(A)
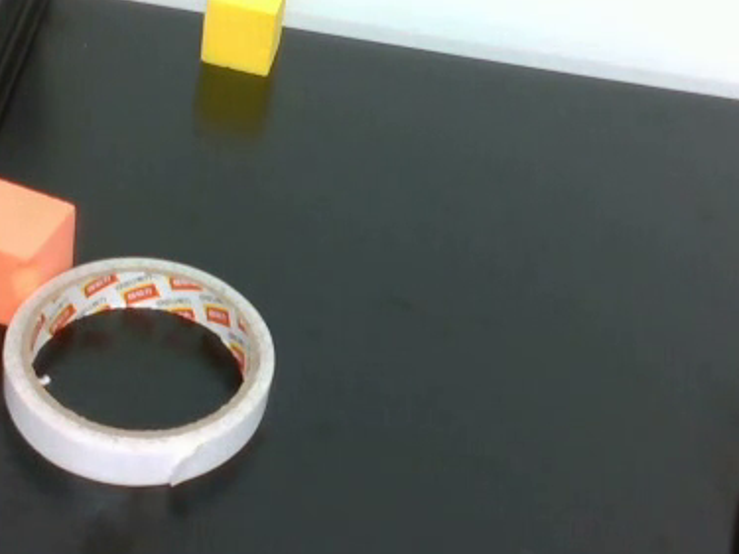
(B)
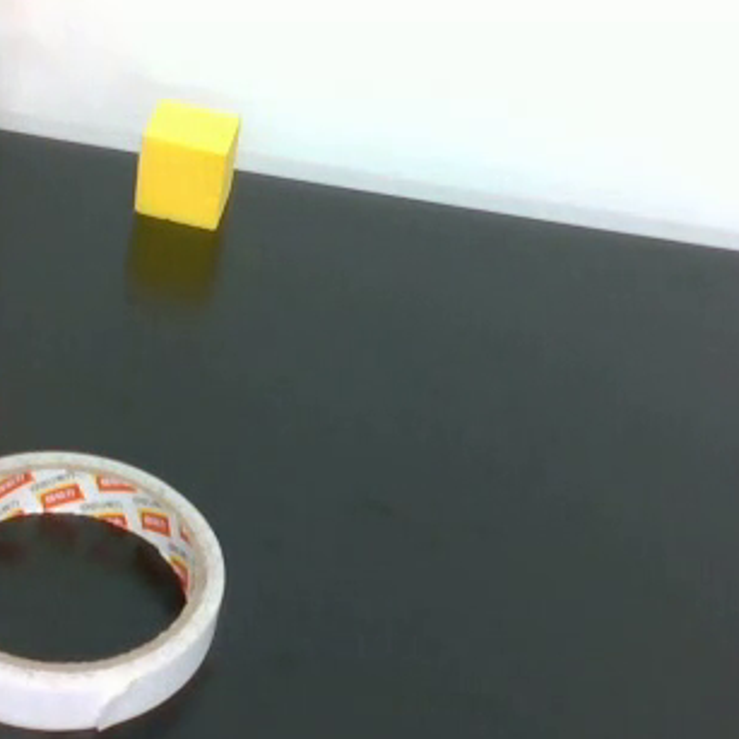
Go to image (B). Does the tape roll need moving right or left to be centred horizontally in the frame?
right
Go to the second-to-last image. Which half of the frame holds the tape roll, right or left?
left
